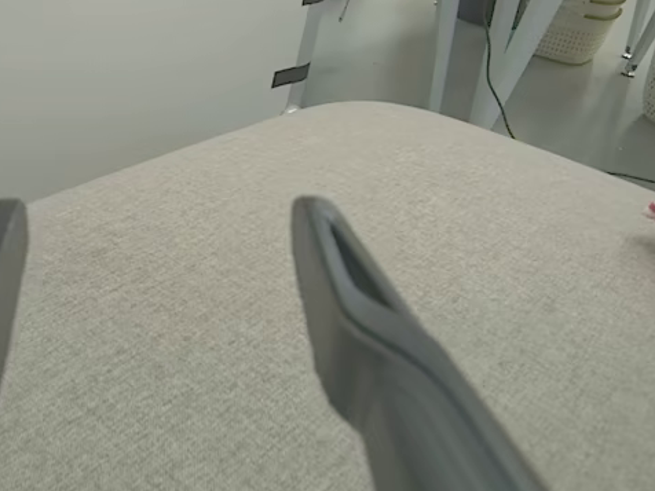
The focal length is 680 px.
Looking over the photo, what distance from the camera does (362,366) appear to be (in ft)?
0.29

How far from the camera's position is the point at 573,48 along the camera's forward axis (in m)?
2.98

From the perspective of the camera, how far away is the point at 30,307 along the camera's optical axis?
9.77 inches

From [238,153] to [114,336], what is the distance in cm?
20.9

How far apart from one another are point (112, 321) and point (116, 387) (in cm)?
3.8

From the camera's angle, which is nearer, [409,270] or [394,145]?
[409,270]

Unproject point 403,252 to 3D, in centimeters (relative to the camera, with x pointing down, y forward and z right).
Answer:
(0.2, 35.4, 3.5)

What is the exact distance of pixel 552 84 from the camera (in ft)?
9.10

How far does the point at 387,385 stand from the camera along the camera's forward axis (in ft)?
0.28

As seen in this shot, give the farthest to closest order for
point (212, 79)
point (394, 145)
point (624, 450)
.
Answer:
point (212, 79) > point (394, 145) > point (624, 450)

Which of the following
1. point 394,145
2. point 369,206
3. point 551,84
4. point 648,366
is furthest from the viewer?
point 551,84

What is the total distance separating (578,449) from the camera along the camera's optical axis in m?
0.26

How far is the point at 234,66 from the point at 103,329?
20.70 inches

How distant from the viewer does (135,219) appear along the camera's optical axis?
1.069 ft

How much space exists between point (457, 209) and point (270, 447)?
23.3 centimetres

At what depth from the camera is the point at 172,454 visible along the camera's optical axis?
0.672 feet

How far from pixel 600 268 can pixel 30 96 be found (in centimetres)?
41.6

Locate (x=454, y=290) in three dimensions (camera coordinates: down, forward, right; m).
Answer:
(0.019, 0.333, 0.054)

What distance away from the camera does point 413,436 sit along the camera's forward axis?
81 mm

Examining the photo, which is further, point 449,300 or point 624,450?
point 449,300

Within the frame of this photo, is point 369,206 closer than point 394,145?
Yes

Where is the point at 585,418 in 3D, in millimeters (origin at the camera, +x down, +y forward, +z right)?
(60, 277, 88)
